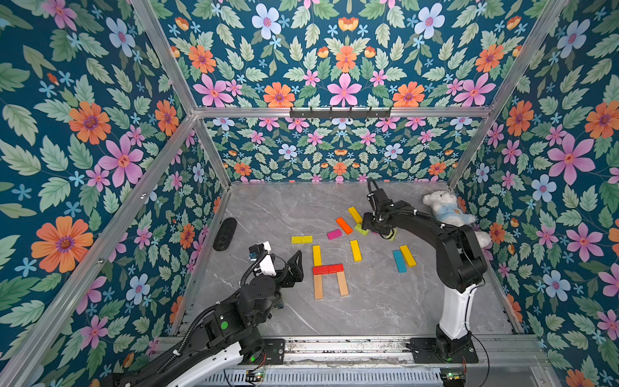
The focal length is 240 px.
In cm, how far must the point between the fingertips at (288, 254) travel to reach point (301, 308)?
25.9
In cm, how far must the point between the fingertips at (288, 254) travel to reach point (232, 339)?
26.4
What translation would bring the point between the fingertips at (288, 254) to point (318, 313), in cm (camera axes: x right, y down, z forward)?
8.5, 23.4, 11.7
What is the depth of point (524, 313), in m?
0.828
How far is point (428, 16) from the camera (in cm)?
72.0
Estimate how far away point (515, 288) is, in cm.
87.0
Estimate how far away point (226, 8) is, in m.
0.701
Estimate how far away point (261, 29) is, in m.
0.742
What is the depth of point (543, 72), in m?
0.751
